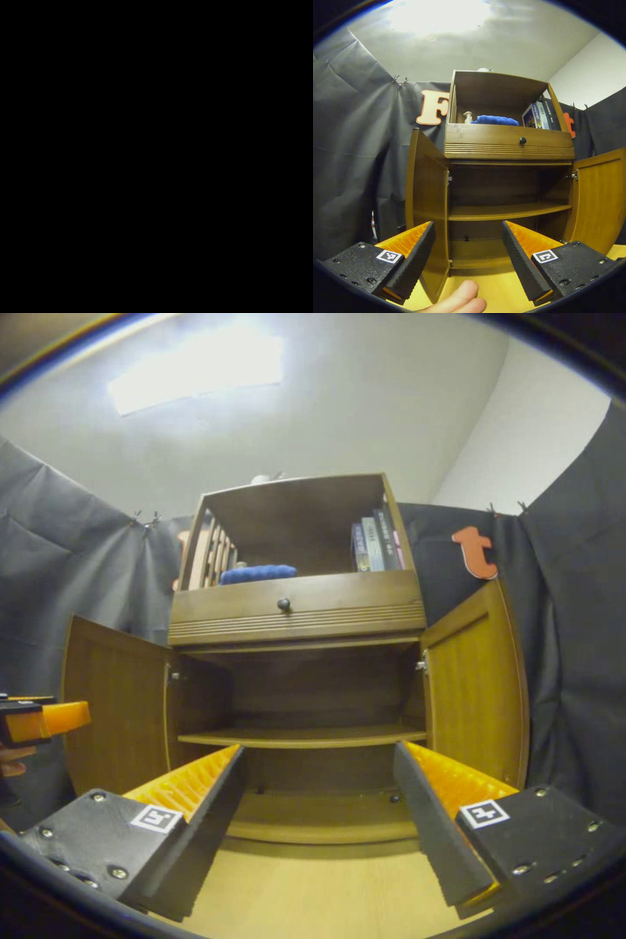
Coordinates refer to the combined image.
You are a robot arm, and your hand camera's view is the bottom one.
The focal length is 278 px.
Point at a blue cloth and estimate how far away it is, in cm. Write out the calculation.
Pixel: (257, 573)
Edge pixels: (220, 577), (295, 568)
Span in the image = sqrt((295 - 220)^2 + (577 - 568)^2) = 76 px
Physical span: about 17.9 cm
Distance from the camera = focal length * physical span / span in the image = 278 * 17.9 / 76 = 65.5 cm
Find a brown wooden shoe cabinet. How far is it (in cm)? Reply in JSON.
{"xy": [294, 612], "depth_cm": 55.7}
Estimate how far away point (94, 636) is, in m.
0.347
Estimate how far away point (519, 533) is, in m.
1.037
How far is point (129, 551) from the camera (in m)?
0.900
